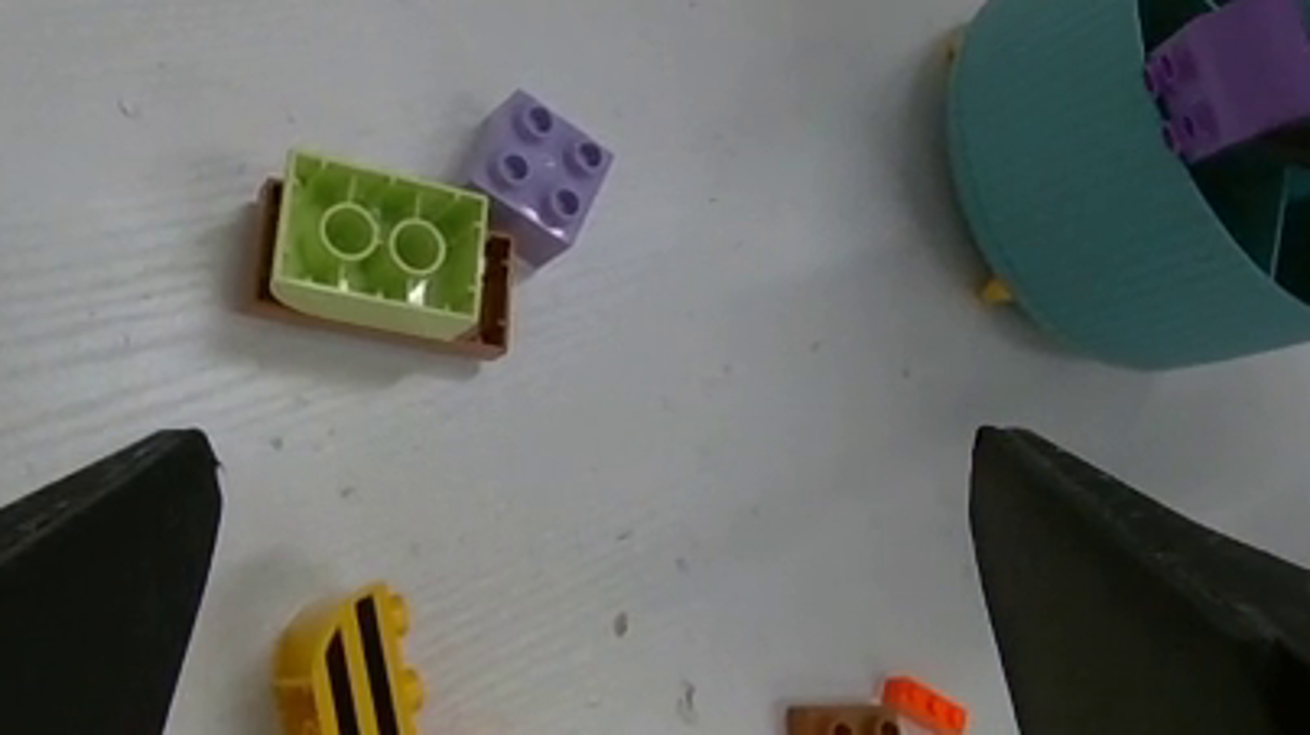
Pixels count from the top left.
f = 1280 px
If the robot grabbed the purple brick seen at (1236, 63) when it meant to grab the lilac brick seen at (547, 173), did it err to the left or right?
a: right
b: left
a

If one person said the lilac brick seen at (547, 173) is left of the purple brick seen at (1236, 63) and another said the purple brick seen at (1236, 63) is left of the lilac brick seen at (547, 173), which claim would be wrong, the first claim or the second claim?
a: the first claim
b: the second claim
b

